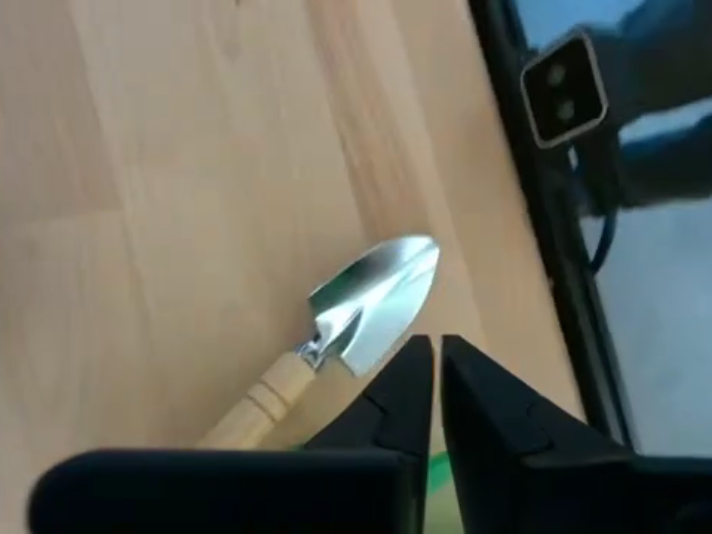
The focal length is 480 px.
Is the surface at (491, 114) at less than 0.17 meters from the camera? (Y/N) N.
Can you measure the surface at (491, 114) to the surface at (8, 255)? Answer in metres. About 0.225 meters.
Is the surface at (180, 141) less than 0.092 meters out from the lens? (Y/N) N.
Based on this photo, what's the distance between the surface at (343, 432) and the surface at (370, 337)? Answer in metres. About 0.145 meters.
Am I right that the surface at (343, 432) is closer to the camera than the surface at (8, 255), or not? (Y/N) Y.
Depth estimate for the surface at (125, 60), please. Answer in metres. About 0.200 meters.
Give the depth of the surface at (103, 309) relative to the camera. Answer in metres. About 0.185 meters.
